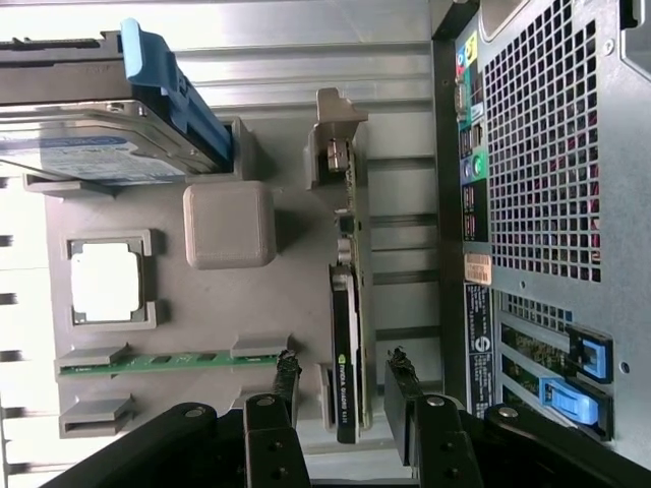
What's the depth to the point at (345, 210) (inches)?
About 8.4 in.

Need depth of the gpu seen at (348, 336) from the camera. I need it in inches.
About 7.9 in.

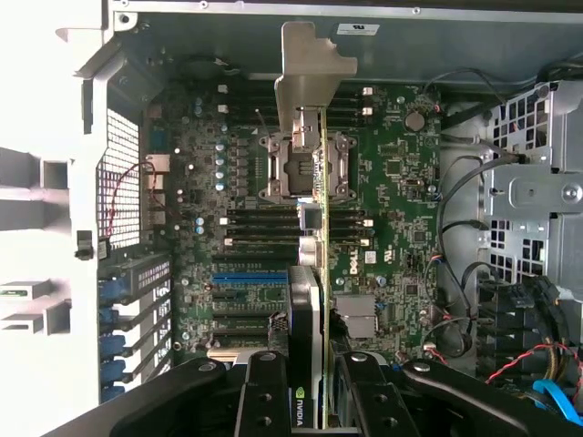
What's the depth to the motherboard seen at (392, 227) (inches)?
About 15.2 in.

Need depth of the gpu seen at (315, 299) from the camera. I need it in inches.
About 5.2 in.

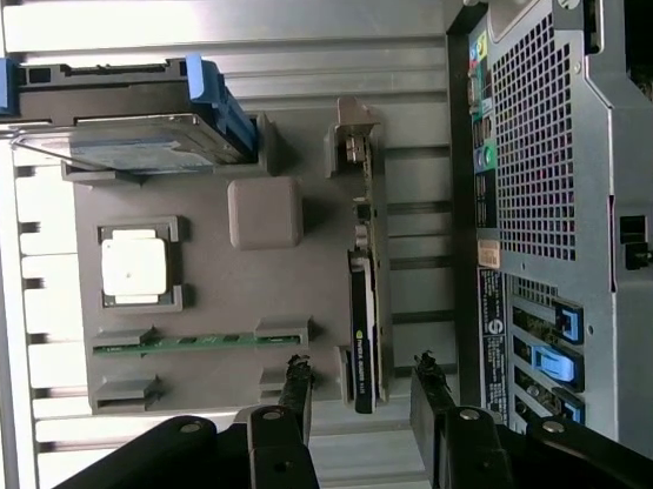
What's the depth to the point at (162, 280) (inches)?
About 12.3 in.

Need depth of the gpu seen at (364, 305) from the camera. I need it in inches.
About 10.0 in.

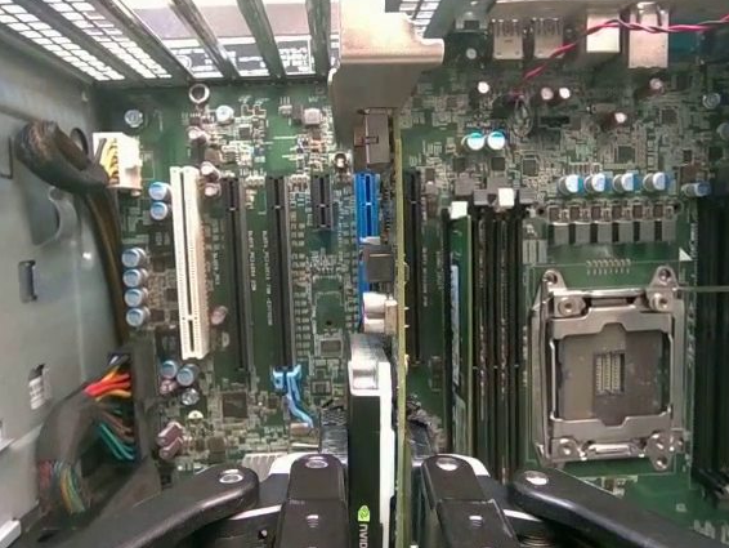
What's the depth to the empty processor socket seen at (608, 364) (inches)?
About 9.8 in.

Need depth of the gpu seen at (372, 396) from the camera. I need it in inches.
About 4.8 in.

